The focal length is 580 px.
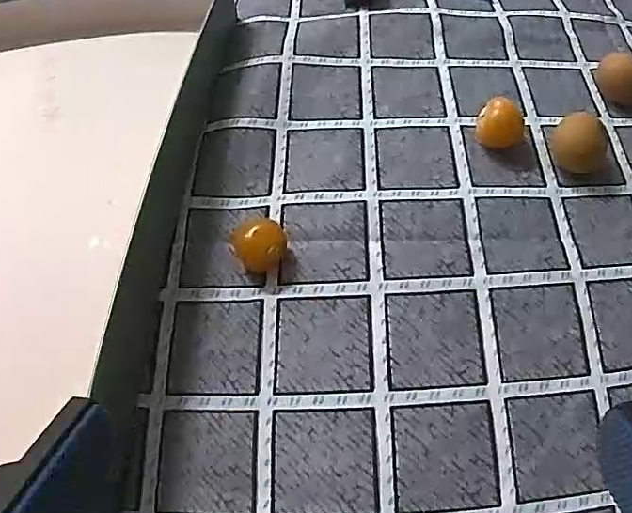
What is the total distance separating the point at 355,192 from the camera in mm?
240

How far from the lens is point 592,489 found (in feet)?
0.55

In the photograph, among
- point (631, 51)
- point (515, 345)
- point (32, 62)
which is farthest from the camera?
point (32, 62)

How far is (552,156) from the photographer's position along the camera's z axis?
245mm

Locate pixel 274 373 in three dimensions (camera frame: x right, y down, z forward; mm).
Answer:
(-15, 41, 202)

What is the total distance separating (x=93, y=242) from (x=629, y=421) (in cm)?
20.9

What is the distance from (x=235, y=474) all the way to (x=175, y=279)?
0.08m

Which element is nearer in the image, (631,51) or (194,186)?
(194,186)

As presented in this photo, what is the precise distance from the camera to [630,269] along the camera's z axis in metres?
0.21

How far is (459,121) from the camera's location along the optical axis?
0.850 ft

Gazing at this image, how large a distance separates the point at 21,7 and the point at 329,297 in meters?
0.27

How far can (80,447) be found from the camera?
9.5 centimetres

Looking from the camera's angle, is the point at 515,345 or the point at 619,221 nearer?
the point at 515,345

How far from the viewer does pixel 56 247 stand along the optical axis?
0.23m

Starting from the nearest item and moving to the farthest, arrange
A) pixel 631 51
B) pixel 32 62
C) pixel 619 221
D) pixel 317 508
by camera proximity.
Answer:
1. pixel 317 508
2. pixel 619 221
3. pixel 631 51
4. pixel 32 62

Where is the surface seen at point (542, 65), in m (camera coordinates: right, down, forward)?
(0.119, -0.101, 0.279)

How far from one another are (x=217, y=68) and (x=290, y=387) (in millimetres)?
168

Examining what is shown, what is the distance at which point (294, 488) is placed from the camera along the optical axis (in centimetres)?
17.9

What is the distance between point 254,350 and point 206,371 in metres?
0.02

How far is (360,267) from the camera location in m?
0.22

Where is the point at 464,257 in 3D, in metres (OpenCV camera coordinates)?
(0.057, 0.001, 0.219)

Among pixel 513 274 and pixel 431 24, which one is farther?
pixel 431 24

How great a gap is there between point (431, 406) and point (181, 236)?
120mm
